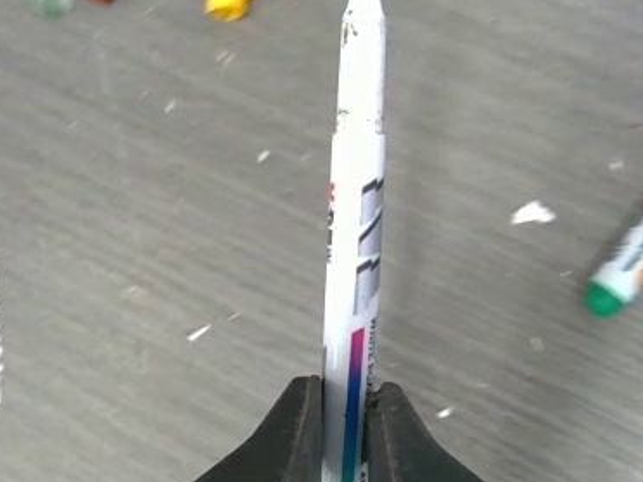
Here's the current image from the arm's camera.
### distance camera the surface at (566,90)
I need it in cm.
About 21.7 cm

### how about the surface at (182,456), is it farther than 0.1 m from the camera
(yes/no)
Yes

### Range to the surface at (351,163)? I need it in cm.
About 13.0 cm

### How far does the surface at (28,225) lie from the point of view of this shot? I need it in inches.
About 9.7 in

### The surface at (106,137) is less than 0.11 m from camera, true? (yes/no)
No

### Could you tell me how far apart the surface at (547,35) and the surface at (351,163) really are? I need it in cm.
About 11.7 cm

